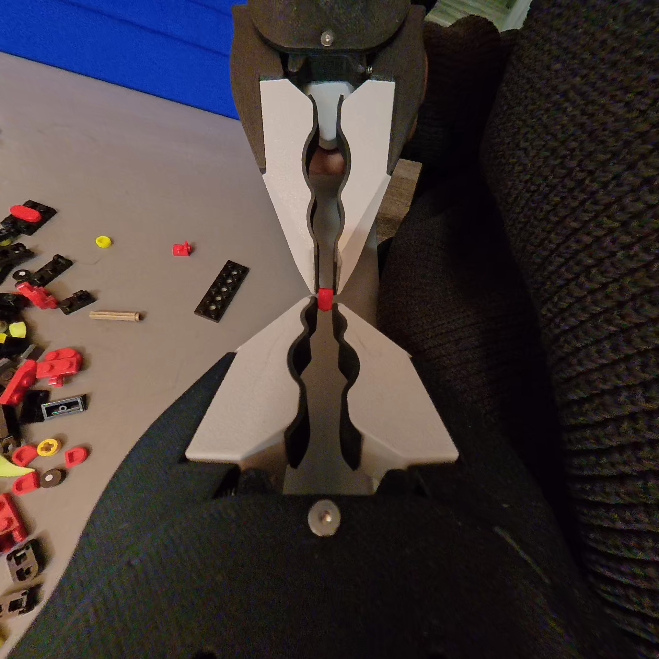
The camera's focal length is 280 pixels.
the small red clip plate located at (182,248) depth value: 193 mm
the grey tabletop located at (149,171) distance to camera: 221 mm
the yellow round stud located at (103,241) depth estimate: 184 mm
